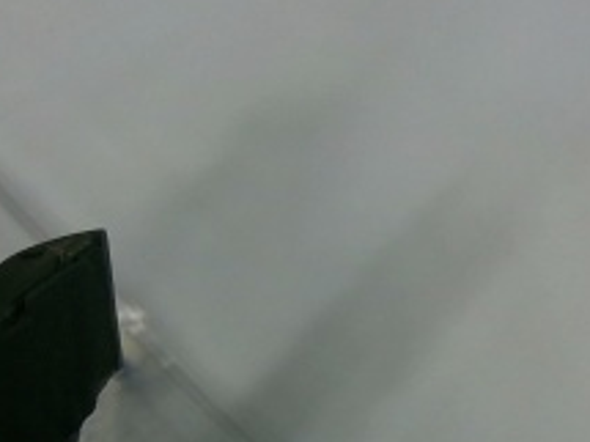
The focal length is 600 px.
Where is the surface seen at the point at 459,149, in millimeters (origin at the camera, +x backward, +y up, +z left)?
(-248, 30, -70)

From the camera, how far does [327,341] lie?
224mm

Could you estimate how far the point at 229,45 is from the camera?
0.880 feet

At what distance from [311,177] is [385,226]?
0.037 meters

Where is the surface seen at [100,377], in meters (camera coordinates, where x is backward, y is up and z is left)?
(-0.089, -0.023, 0.028)

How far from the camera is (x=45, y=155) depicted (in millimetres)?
254

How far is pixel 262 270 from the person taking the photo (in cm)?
23.4

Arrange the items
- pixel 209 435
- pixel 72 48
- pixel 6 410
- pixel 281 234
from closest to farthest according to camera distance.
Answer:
pixel 6 410
pixel 209 435
pixel 281 234
pixel 72 48

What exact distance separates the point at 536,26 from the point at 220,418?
0.218m

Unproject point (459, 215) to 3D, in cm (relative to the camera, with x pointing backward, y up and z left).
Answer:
(-23.8, 0.2, -6.8)

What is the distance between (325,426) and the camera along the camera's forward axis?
214mm

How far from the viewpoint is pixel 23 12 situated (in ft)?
0.914

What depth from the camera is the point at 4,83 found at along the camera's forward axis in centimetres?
26.7

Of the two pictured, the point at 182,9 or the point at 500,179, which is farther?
the point at 182,9

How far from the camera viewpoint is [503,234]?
0.235m

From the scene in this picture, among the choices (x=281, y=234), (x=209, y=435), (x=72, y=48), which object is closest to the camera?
(x=209, y=435)

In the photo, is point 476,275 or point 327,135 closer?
point 476,275

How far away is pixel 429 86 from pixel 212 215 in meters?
0.109

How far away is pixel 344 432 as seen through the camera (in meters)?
0.213

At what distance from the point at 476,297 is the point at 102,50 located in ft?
0.628

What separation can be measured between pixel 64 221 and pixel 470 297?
16.3 centimetres

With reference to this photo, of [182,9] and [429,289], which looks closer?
[429,289]
